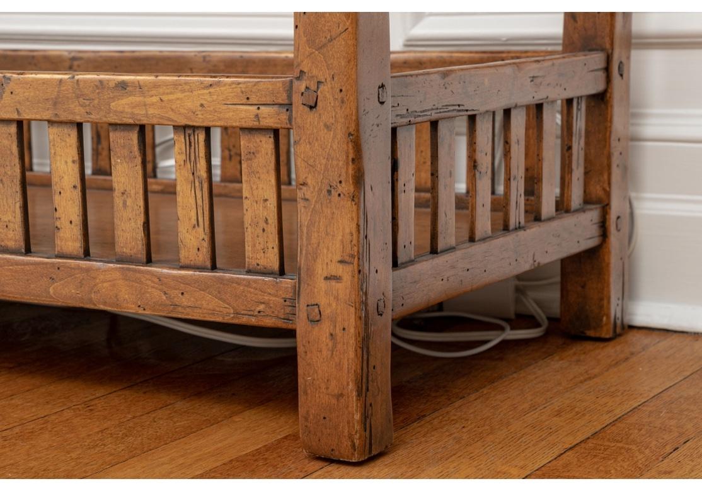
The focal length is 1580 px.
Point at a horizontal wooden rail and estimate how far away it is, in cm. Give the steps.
Location: (493, 85)
Endpoints: (392, 100), (605, 68)
Span in the image = √((605 - 392)² + (100 - 68)²) = 215 px
Actual span ≈ 25.0 cm
Distance from the camera = focal length × actual span / span in the image = 1580 × 25.0 / 215 = 183.7 cm
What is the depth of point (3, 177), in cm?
181.7
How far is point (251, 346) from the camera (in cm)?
211.3
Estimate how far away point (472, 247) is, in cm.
183.8
